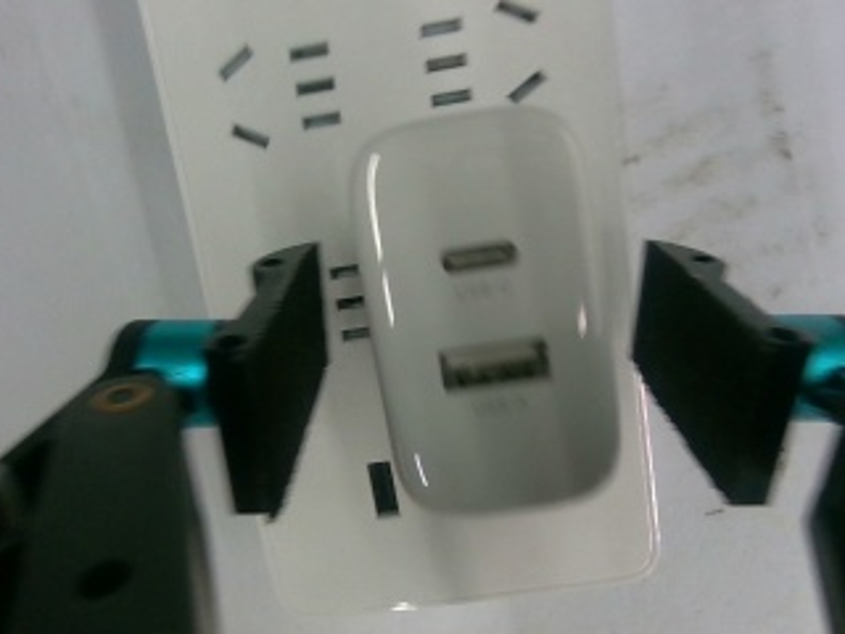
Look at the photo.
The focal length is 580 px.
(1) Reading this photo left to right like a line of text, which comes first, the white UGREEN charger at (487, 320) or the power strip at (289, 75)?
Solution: The power strip
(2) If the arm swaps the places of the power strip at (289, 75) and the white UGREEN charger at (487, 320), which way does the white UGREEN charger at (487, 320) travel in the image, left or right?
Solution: Left
